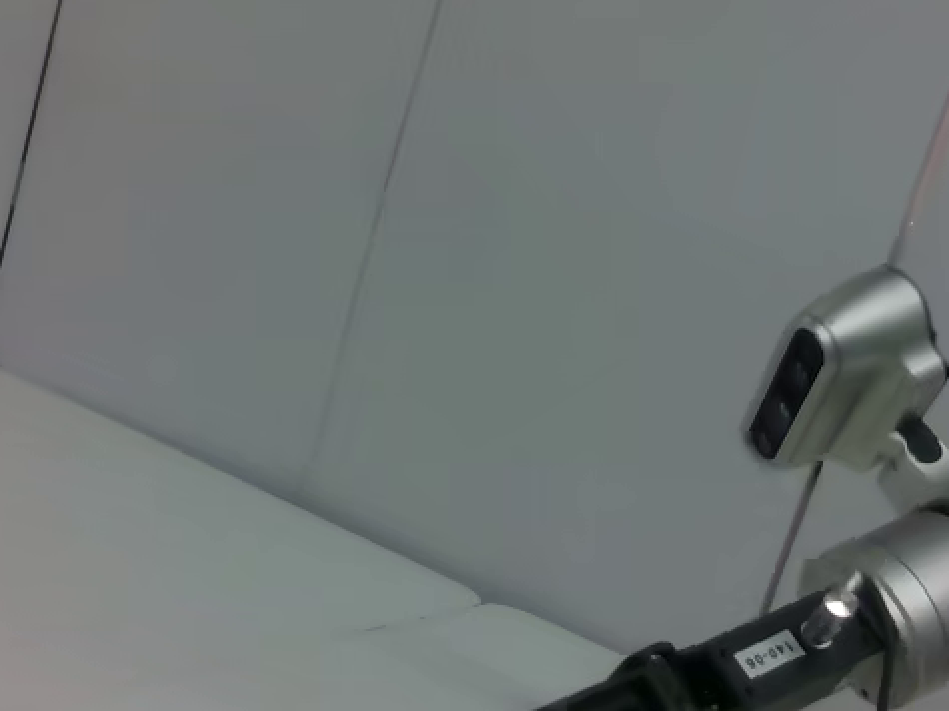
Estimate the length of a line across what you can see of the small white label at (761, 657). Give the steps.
Physical size ≈ 2.4 cm
Edge pixels: (741, 667), (795, 641)
Apparent size = √((795 − 741)² + (667 − 641)²) = 60 px
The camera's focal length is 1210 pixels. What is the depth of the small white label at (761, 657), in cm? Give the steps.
Distance from the camera = focal length × physical size / apparent size = 1210 × 2.4 / 60 = 48.4 cm
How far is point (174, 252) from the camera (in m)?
1.09
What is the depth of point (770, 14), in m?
0.83
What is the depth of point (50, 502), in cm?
82.8
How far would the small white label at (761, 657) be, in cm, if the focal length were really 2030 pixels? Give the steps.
Distance from the camera = focal length × physical size / apparent size = 2030 × 2.4 / 60 = 81.2 cm
